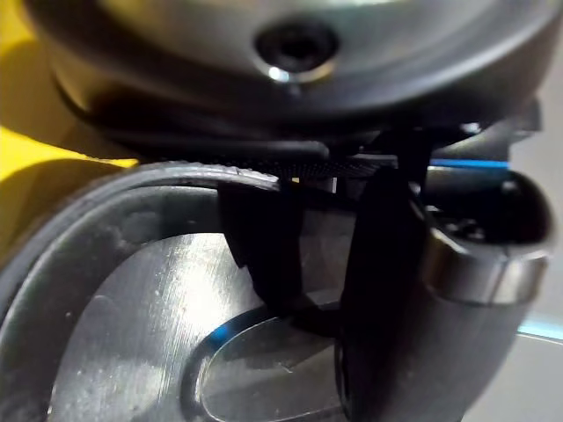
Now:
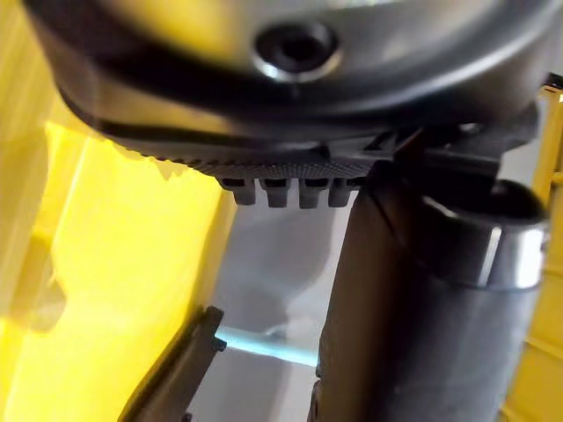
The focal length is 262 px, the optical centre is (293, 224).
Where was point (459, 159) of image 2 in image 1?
moved
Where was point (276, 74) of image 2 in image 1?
moved
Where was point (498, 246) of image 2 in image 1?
moved
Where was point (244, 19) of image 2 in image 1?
moved
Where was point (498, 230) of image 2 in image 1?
moved
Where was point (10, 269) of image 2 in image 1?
out of view
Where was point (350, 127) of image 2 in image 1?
on the gripper
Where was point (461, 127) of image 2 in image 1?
on the gripper
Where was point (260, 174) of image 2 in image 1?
on the gripper
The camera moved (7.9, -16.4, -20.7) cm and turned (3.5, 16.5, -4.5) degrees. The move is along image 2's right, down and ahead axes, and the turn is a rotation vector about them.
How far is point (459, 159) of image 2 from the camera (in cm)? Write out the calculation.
In image 1: it moved, so can't triangulate
Depth ≈ 5.2 cm
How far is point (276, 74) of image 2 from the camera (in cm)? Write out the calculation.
In image 1: it moved, so can't triangulate
Depth ≈ 4.4 cm
